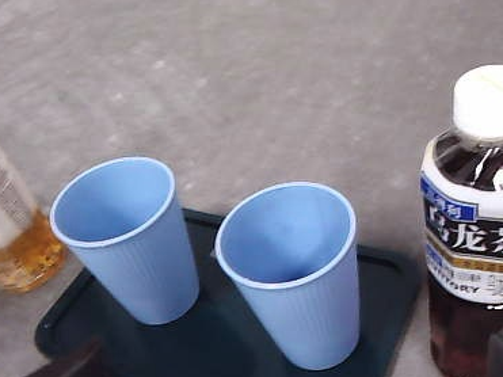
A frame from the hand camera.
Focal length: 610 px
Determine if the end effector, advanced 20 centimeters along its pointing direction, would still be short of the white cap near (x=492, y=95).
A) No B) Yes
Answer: A)
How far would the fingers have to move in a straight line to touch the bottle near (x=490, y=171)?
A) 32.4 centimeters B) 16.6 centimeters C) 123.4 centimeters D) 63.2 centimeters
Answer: B)
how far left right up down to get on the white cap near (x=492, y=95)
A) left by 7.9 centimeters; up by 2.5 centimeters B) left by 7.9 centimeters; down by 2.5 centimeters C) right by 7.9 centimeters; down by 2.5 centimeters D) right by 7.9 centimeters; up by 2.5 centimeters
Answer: D)
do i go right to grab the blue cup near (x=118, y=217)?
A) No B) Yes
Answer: A)
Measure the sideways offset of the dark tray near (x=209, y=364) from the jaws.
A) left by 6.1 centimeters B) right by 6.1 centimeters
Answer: A)
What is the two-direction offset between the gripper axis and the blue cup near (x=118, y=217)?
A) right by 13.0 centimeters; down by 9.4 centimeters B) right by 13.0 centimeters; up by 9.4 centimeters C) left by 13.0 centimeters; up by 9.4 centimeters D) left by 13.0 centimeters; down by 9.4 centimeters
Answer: D)
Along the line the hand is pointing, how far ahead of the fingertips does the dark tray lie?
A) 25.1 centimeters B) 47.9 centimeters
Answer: A)
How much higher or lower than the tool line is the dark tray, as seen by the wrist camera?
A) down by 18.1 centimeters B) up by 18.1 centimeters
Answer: A)
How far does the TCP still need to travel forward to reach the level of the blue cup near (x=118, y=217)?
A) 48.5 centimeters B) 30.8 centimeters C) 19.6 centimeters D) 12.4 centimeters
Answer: B)
